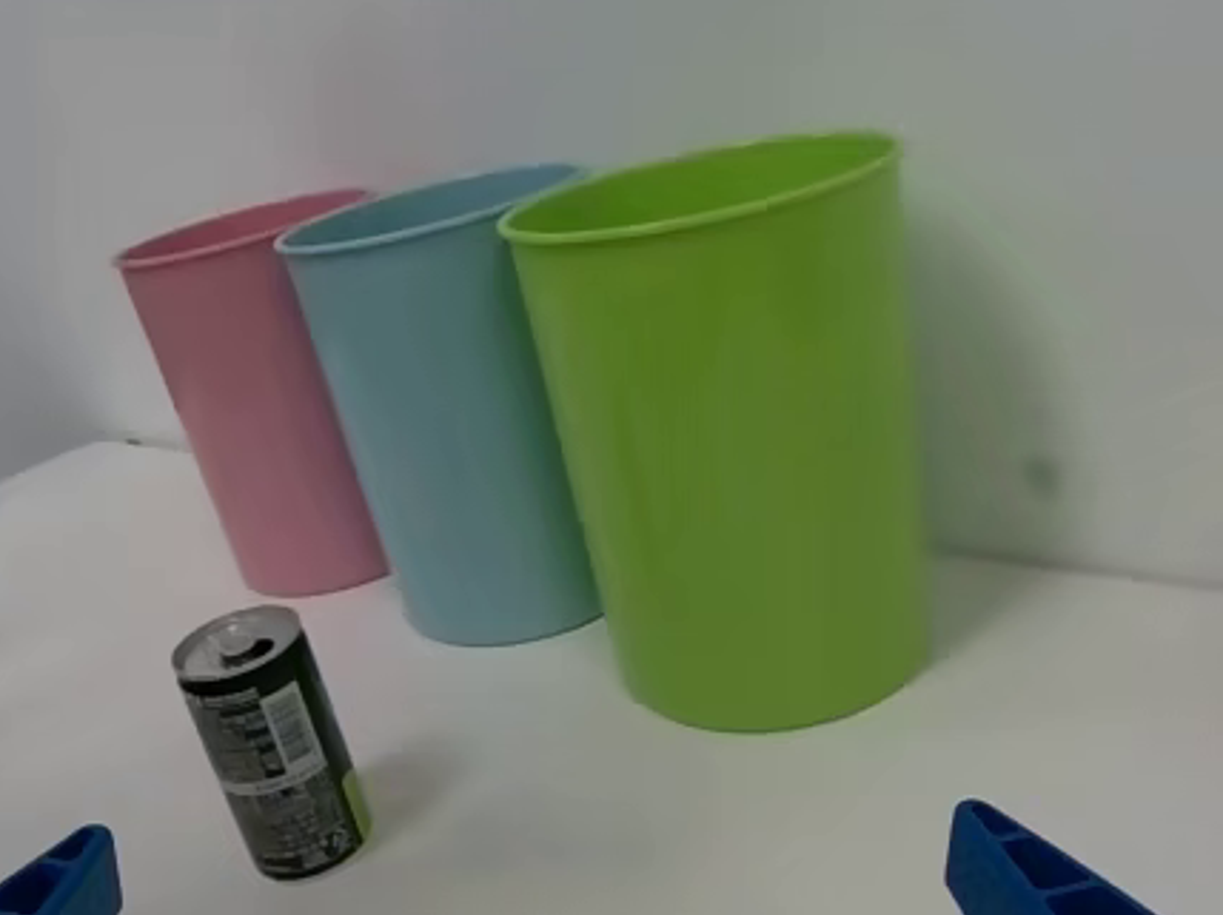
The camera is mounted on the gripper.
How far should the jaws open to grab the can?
The can: about 5.2 centimetres.
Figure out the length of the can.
About 11.2 centimetres, I think.
